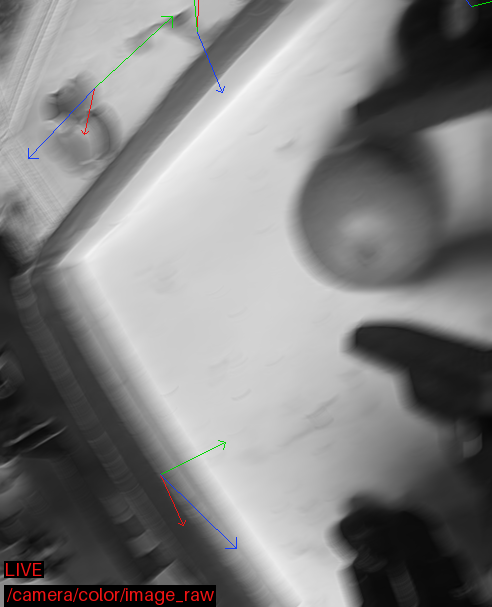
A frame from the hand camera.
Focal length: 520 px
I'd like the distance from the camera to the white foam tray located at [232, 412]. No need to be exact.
20 cm
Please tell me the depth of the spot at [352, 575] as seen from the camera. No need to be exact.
16 cm
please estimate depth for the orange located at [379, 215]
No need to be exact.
11 cm
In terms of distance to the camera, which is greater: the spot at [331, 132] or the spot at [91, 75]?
The spot at [91, 75]
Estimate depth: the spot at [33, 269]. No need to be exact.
20 cm
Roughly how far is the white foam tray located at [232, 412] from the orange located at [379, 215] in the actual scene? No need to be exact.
11 cm
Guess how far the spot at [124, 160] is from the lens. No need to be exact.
16 cm
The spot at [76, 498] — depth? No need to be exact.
97 cm
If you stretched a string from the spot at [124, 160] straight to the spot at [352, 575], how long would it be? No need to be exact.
16 cm
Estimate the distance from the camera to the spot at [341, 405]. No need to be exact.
17 cm
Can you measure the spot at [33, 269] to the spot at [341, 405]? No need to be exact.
13 cm
